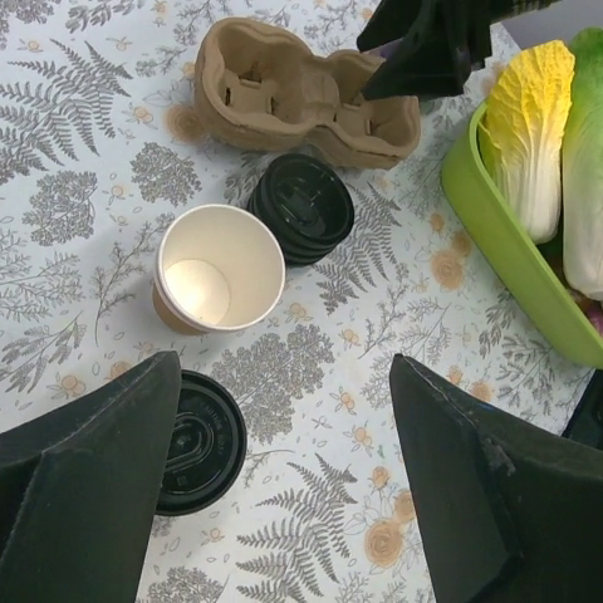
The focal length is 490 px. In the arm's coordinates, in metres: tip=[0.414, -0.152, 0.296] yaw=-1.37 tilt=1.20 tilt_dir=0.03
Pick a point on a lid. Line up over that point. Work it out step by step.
Lid: pixel (207, 440)
Where the gripper would land: (148, 418)
Gap right in the image: about 0.021 m
Gap up in the image: about -0.019 m
Image right, in the arm's axes = (cos(yaw), sin(yaw)) = (cos(-1.37), sin(-1.37)) = (0.199, -0.980)
Image up, in the arm's axes = (-sin(yaw), cos(yaw)) = (0.980, 0.199)
Move = gap right * image right + gap up * image up = 0.021 * (0.199, -0.980) + (-0.019) * (0.980, 0.199) = (-0.014, -0.024) m
Target = tip + move = (0.414, -0.152) + (-0.014, -0.024) = (0.400, -0.176) m
Length of the move = sqrt((-0.014)^2 + (-0.024)^2) = 0.028 m
Lined up before the move (within 0.02 m)? 0.028 >= 0.02, so no
